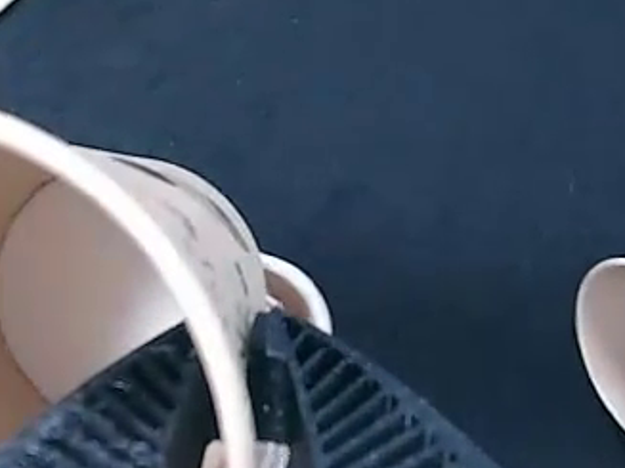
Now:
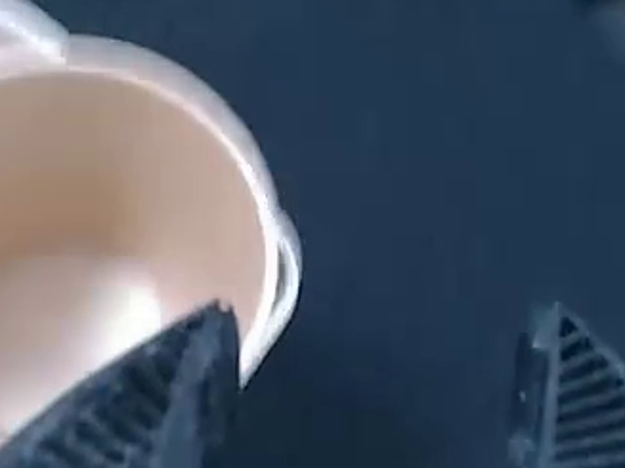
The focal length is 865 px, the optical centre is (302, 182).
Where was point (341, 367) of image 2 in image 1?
[468, 308]
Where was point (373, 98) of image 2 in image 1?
[438, 14]
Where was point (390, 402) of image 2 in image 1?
[529, 329]
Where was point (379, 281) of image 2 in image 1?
[489, 209]
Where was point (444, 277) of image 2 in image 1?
[559, 185]
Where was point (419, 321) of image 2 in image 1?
[542, 239]
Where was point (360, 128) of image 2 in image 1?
[431, 52]
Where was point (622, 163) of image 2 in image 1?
out of view
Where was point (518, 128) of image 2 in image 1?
out of view
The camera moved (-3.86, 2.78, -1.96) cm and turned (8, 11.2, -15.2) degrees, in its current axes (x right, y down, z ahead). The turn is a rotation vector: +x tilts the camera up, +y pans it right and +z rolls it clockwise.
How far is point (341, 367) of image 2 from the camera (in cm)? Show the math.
In image 1: (468, 308)
Lens distortion: small
Without the rotation = (468, 308) rotated by (-8, -11.2, 15.2) degrees = (246, 449)
Shift in x = 246 - 341 = -95 px
Pixels from centre = 246 - 302 = -56 px
Depth = (focal length * move right - pixels from centre * move ahead) / shift = (865 * (-3.86) - (-56) * (-1.96)) / (-95) = (-3338.9 - 109.76) / (-95) = -3448.66 / (-95) = 36.3 cm
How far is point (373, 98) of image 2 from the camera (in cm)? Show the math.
In image 1: (438, 14)
Lens distortion: small
Without the rotation = (438, 14) rotated by (-8, -11.2, 15.2) degrees = (291, 155)
Shift in x = 291 - 373 = -82 px
Pixels from centre = 291 - 302 = -11 px
Depth = (focal length * move right - pixels from centre * move ahead) / shift = (865 * (-3.86) - (-11) * (-1.96)) / (-82) = (-3338.9 - 21.56) / (-82) = -3360.46 / (-82) = 41.0 cm
